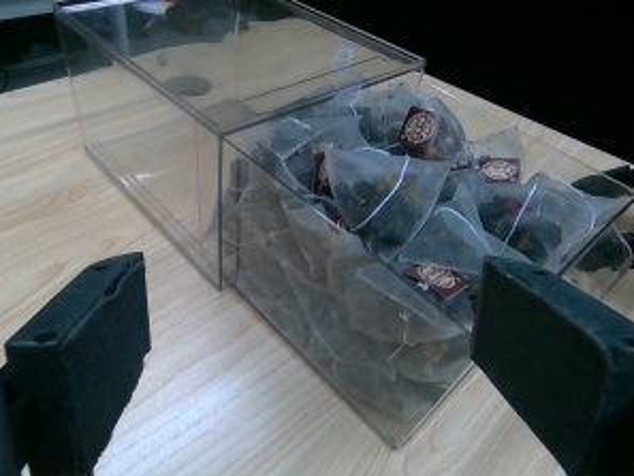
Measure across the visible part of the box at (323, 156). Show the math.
Real size ≈ 18.6 cm
Edges: (211, 281), (414, 56)
Apparent size = √((414 - 211)² + (281 - 56)²) = 303 px
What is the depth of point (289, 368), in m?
0.25
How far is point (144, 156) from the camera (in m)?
0.29
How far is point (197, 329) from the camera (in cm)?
26.5
